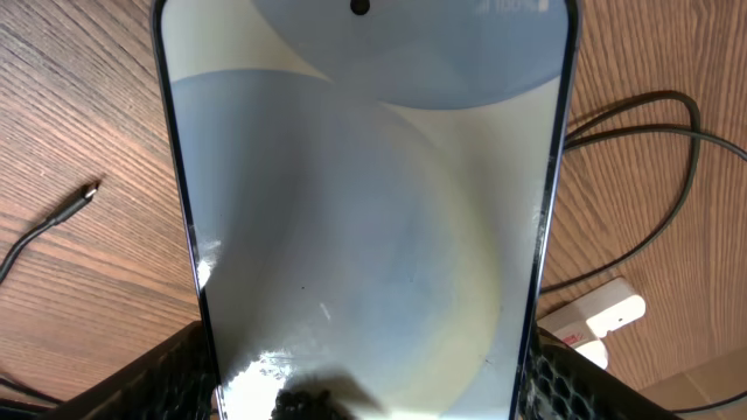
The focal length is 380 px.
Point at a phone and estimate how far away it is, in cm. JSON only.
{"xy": [367, 112], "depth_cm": 6.5}
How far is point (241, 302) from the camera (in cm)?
7.9
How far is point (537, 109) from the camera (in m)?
0.065
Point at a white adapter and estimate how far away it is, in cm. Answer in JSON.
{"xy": [608, 308], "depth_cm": 37.5}
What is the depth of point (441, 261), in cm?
7.6
